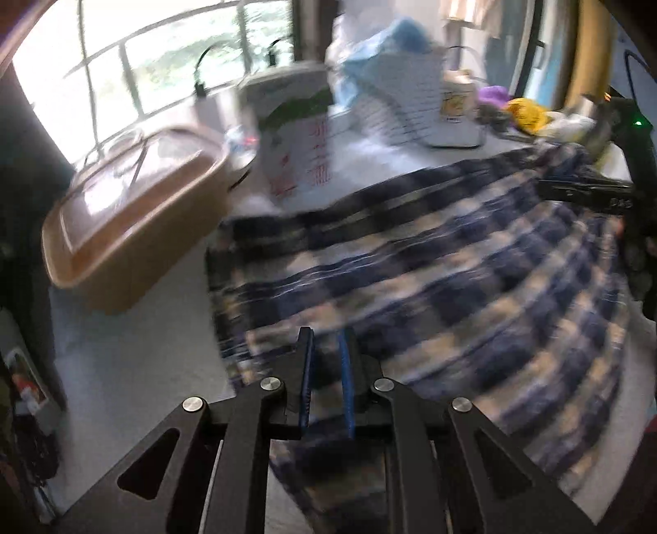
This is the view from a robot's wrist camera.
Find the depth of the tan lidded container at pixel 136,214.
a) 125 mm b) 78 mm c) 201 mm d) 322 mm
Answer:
a) 125 mm
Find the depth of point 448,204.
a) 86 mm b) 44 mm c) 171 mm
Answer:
c) 171 mm
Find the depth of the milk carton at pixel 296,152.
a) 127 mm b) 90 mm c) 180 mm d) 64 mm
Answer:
c) 180 mm
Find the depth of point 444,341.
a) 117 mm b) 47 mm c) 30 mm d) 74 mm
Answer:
a) 117 mm
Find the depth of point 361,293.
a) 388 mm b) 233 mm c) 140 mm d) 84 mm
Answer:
c) 140 mm
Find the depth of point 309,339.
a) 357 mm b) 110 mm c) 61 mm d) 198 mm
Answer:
b) 110 mm
